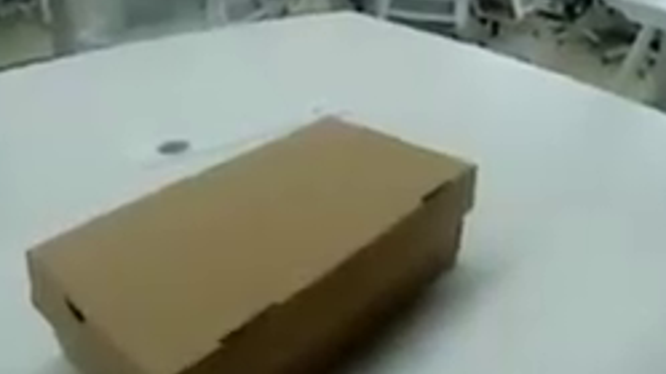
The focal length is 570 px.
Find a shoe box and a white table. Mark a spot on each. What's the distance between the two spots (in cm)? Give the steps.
Shoe box: at (255, 279), depth ≈ 31.0 cm
White table: at (584, 231), depth ≈ 51.7 cm
Gap across the image ≈ 28.6 cm
Depth gap = 51.7 - 31.0 = 20.7 cm
Total distance = √(gap across the image² + depth gap²) = √(28.6² + 20.7²) = 35.3 cm
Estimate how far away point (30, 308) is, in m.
0.401
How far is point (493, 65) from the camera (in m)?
1.013
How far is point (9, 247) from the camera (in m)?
0.473
